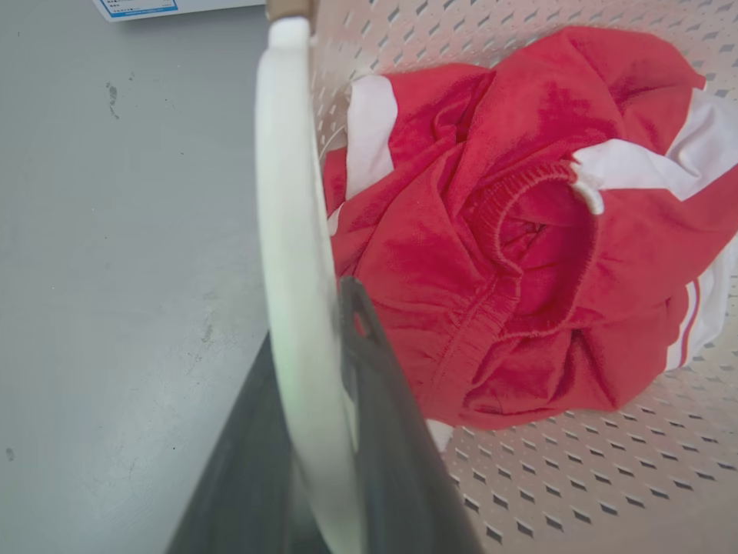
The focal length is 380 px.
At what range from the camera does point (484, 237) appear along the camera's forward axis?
0.645 ft

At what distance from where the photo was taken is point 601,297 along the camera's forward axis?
0.223 m

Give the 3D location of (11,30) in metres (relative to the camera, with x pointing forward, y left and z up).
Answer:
(0.368, 0.404, 0.281)

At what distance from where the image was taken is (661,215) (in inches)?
8.64

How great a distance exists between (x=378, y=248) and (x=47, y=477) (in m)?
0.468

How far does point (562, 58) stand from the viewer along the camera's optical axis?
0.633ft

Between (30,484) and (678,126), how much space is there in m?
0.650

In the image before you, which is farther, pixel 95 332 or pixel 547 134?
pixel 95 332

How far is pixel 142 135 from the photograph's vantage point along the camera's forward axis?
1.309ft

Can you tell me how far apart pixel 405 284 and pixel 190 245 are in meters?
0.309

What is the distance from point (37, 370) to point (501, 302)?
474 mm

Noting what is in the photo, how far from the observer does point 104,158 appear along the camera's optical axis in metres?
0.391

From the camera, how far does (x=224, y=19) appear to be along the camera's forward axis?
0.411 metres

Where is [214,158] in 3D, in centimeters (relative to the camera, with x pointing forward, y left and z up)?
(41.5, 17.6, 13.6)

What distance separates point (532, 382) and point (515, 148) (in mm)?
139

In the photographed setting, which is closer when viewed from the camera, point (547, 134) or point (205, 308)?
point (547, 134)

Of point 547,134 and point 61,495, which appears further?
point 61,495

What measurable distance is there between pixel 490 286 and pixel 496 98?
95 mm

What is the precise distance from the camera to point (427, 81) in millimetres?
203

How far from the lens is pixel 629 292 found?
8.85 inches

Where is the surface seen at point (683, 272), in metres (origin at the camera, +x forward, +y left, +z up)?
(0.230, -0.183, 0.003)
